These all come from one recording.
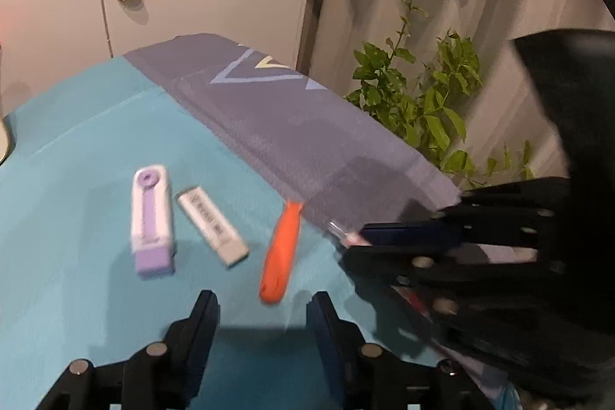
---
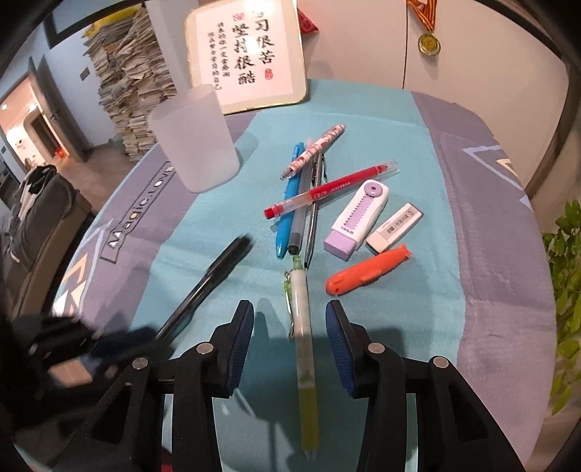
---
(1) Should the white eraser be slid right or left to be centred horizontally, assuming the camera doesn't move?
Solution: left
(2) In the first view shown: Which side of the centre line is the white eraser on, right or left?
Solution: left
